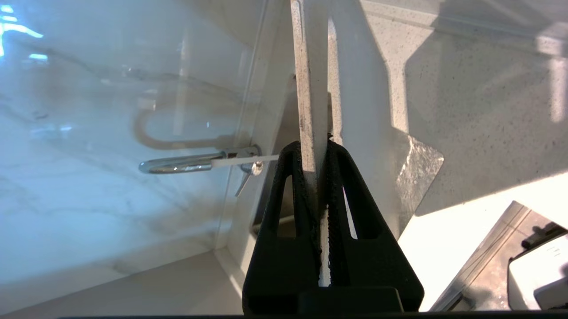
[INFO] which nearer the surface at x=405, y=64 vs the surface at x=484, y=173: The surface at x=484, y=173
[INFO] farther from camera (the surface at x=70, y=27 vs the surface at x=553, y=95): The surface at x=70, y=27
[INFO] camera range to the surface at x=250, y=145: 33.9 in
